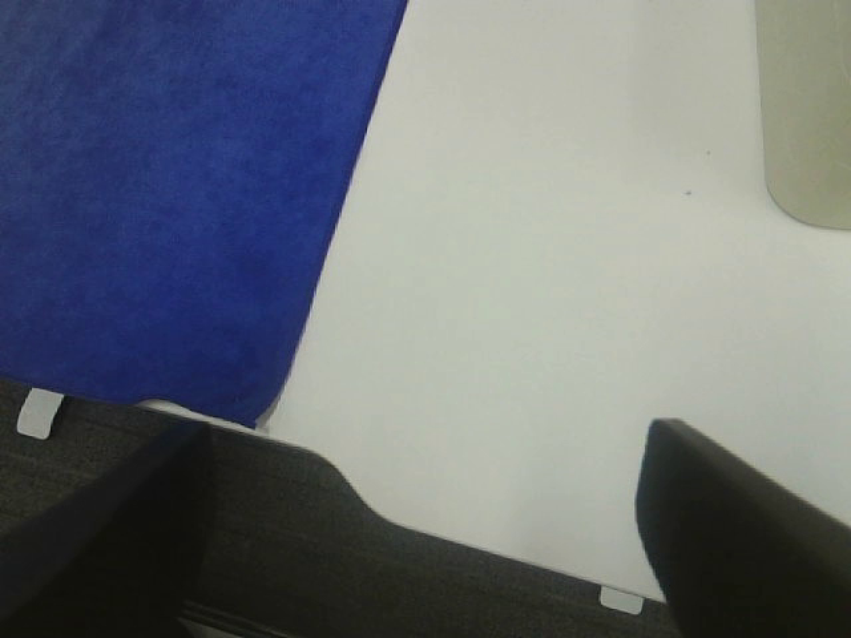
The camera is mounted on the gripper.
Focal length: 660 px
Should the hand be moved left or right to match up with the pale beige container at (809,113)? right
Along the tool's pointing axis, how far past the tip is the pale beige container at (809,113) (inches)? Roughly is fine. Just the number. 11
